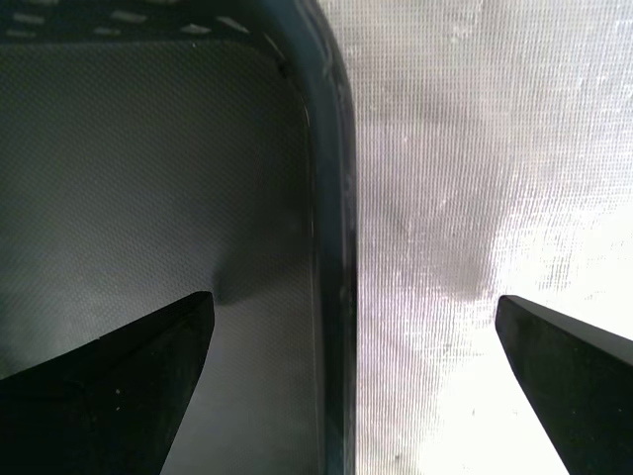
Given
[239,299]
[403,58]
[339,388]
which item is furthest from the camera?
[239,299]

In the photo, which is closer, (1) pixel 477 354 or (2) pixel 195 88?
(2) pixel 195 88

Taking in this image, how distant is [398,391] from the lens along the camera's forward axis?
12.7 centimetres

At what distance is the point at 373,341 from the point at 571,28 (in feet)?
0.320

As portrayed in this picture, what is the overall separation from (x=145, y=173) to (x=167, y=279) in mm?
31

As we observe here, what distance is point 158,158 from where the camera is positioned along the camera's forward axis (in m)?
0.100

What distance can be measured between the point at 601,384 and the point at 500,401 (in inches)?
2.48

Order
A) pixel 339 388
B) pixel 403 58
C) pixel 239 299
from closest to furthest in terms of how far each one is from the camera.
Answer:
pixel 339 388, pixel 403 58, pixel 239 299

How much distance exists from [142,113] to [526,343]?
0.111 metres

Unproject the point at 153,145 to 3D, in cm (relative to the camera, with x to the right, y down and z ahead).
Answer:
(-4.4, -2.4, 9.9)

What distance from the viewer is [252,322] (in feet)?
0.383

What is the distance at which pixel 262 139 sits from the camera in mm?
99

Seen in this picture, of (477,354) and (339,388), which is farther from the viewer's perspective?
(477,354)

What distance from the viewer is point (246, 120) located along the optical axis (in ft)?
0.319

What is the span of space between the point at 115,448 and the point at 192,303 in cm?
3.7

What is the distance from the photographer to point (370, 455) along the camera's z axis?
13.6 centimetres

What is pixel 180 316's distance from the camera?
0.088m

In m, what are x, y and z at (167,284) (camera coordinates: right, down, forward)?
(-0.046, 0.013, 0.113)

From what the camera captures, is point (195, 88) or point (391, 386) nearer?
point (195, 88)

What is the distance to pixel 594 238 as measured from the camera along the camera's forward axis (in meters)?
0.109

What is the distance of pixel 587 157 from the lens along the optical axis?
0.331 ft

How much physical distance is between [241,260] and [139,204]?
0.031 meters

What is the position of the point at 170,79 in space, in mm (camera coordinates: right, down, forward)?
(-37, -39, 94)
